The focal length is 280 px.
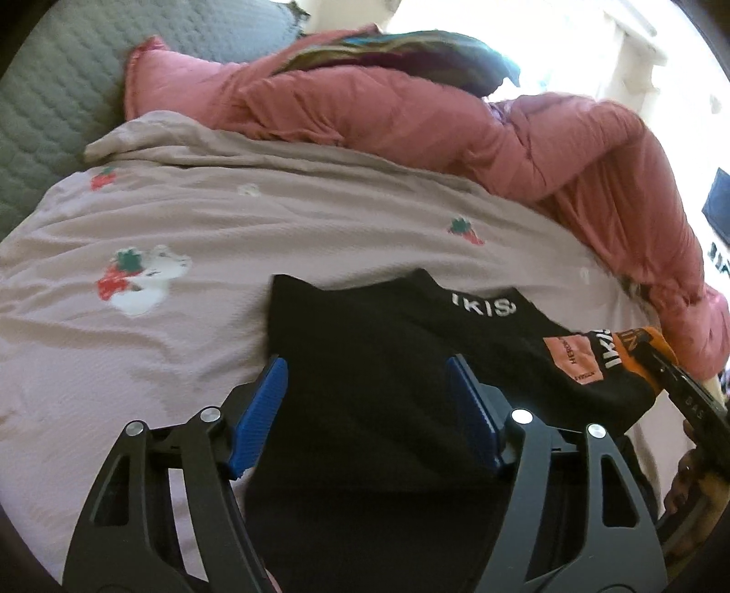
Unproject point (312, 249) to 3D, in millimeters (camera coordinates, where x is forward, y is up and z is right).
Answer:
(285, 44, -54)

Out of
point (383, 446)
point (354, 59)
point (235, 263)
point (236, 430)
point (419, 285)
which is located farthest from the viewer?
point (354, 59)

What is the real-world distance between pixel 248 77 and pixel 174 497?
26.47 inches

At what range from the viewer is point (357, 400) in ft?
0.551

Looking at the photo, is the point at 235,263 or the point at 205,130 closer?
the point at 235,263

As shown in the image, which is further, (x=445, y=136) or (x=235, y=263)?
(x=445, y=136)

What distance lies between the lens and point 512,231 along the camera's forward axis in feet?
1.484

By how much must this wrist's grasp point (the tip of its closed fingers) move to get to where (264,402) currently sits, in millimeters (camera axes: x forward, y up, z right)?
(-41, -5, -35)

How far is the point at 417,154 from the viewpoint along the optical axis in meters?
0.437

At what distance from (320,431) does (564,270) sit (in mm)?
486

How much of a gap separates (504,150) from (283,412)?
52.3 centimetres

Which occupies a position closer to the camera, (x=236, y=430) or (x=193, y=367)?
(x=236, y=430)

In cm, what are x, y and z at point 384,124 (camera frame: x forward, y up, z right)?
(40.6, 27.5, 3.2)

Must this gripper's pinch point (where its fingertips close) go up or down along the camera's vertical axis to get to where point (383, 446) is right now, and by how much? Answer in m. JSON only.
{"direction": "down", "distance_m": 0.059}

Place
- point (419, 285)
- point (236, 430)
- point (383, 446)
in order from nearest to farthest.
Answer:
point (236, 430), point (383, 446), point (419, 285)

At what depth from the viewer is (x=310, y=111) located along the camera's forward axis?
14.60 inches

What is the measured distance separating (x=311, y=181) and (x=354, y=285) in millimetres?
208

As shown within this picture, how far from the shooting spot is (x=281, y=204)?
0.338m

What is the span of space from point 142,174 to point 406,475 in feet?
1.642

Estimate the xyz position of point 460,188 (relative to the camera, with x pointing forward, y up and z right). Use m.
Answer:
(0.460, 0.184, 0.170)

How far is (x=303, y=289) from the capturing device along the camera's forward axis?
216 millimetres

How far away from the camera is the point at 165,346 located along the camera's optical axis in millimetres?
167

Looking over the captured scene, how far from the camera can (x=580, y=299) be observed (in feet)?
1.212

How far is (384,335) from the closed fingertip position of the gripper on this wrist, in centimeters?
8.8

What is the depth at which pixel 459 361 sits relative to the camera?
0.107 metres

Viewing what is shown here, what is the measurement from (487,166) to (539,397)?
41.2cm

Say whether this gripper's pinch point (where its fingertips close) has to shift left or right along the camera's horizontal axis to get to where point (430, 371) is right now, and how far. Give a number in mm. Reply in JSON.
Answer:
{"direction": "right", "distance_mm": 48}
